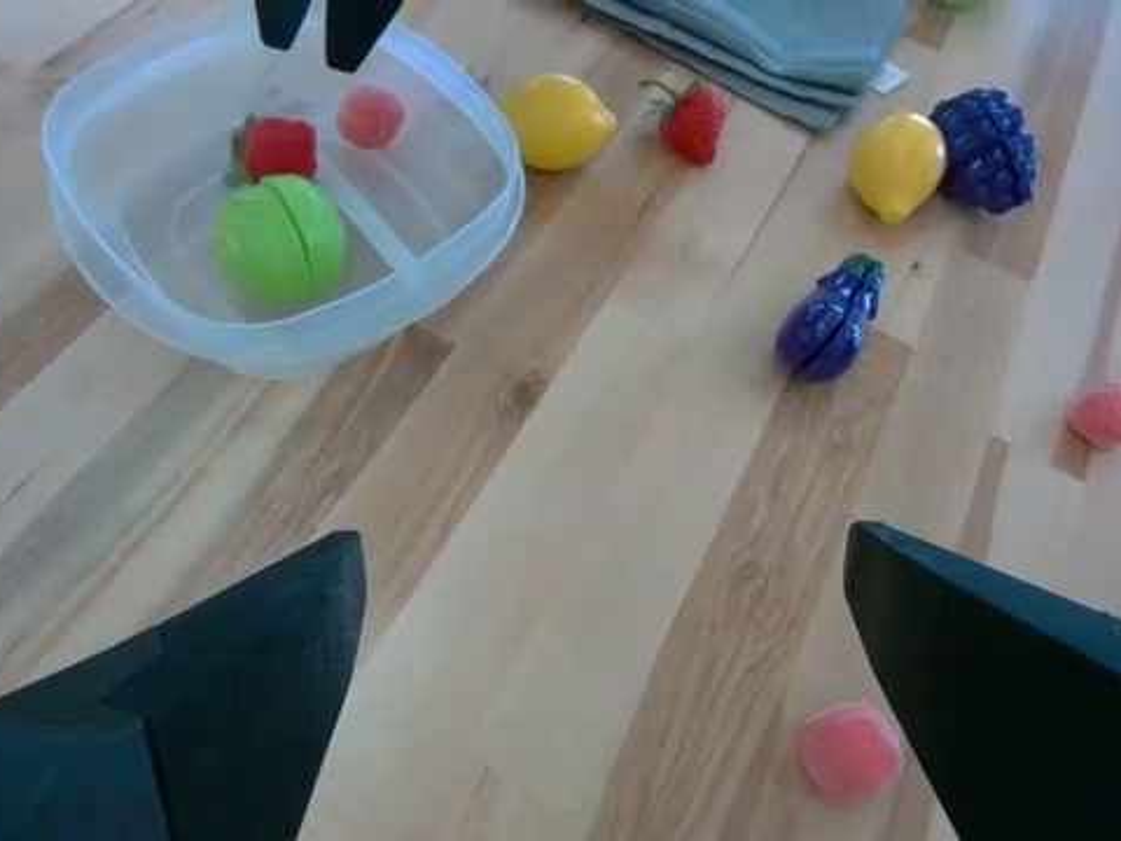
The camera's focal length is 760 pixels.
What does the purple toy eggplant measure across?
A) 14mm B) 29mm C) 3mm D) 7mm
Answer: B) 29mm
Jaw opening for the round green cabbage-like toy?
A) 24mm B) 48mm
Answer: B) 48mm
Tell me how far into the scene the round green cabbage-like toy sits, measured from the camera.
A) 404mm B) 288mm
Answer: B) 288mm
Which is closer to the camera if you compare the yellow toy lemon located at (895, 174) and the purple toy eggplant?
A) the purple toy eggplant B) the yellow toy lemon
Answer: A) the purple toy eggplant
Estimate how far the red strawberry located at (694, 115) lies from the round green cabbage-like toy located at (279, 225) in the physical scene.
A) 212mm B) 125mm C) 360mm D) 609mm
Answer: A) 212mm
